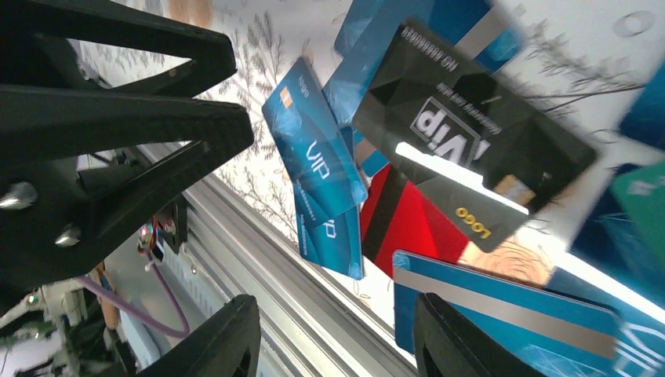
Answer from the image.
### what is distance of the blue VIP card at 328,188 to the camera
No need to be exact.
19 cm from the camera.

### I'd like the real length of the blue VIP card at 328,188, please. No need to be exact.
About 9 cm.

